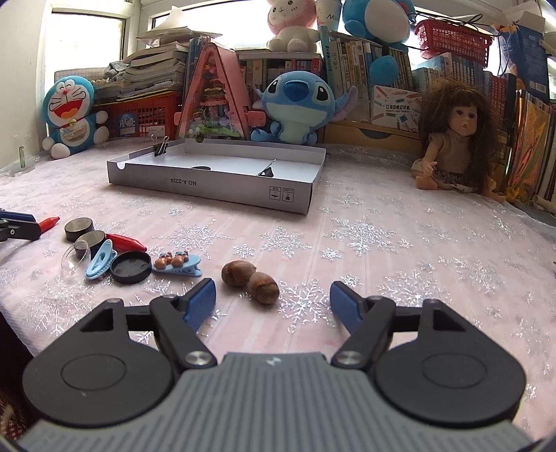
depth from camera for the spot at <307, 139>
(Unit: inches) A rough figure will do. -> 19 in
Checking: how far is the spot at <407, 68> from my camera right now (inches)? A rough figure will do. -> 19 in
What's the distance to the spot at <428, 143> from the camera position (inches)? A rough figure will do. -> 18 in
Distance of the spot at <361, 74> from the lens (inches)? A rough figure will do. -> 21 in
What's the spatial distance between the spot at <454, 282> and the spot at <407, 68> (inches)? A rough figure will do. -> 22 in
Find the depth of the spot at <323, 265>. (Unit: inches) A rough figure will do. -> 8 in
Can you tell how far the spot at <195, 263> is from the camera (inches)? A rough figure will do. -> 7 in
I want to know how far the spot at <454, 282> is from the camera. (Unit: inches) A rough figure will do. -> 7 in
